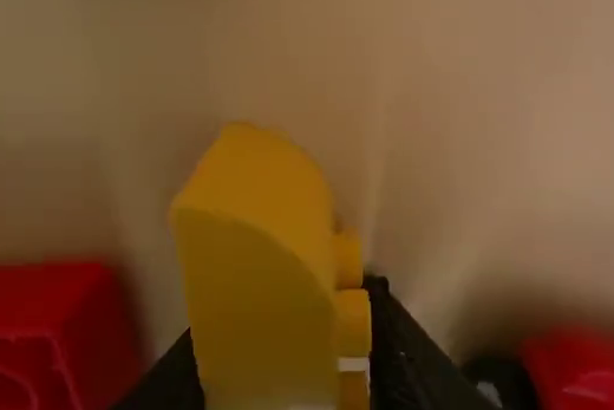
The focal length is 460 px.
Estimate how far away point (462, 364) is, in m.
0.10
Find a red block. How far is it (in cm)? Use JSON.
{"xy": [25, 350], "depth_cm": 8.1}
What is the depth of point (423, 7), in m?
0.07
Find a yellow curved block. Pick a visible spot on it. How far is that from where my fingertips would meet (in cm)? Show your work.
Where the fingertips would meet: pixel (301, 322), depth ≈ 9.5 cm
Yellow curved block: pixel (250, 215), depth ≈ 6.1 cm
Forward = object depth - fingertip depth = 6.1 - 9.5 = -3.4 cm
Right of the fingertips ≈ -0.7 cm
Down from the fingertips ≈ -2.6 cm
Distance = √(forward² + right² + down²) = √((-3.4)² + (-0.7)² + (-2.6)²) = 4.3 cm
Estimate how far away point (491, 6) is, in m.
0.07
